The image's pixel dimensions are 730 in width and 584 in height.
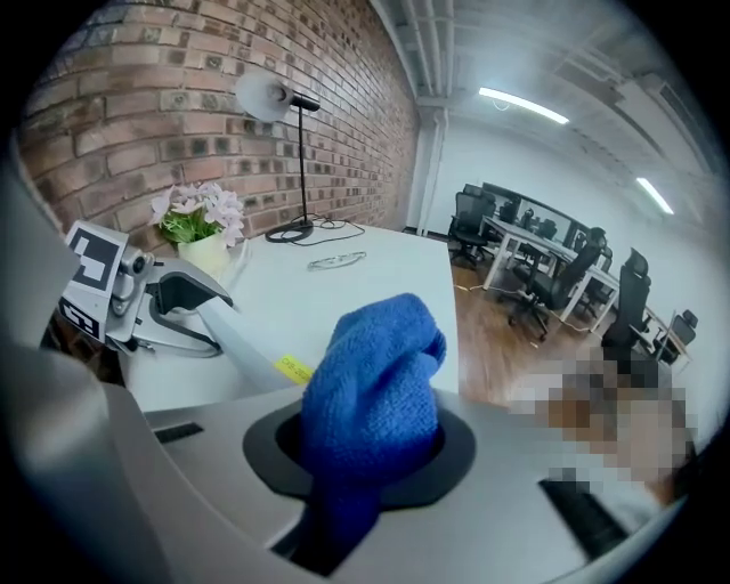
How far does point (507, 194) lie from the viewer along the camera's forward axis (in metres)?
2.56

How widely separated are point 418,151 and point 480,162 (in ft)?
4.04

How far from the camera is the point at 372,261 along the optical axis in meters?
0.41

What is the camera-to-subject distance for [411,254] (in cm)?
46.7

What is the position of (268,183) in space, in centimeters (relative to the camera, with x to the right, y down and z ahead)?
(-32.2, -36.6, 48.5)

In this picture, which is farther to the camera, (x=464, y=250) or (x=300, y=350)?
(x=464, y=250)

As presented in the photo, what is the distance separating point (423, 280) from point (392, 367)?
31.3cm

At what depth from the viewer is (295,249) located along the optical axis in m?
0.44

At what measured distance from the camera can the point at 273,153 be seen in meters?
0.45

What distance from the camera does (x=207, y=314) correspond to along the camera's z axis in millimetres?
155

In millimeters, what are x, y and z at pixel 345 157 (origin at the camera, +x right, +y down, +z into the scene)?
(-104, -757, 834)

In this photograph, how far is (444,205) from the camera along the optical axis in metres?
3.06

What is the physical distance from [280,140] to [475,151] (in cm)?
369.6

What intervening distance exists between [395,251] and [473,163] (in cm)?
364.5

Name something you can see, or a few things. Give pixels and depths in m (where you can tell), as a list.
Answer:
- cloth [376,399]: 0.061 m
- strip [244,348]

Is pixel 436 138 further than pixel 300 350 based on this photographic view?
Yes

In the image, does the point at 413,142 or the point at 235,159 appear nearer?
the point at 235,159

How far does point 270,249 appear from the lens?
430 millimetres
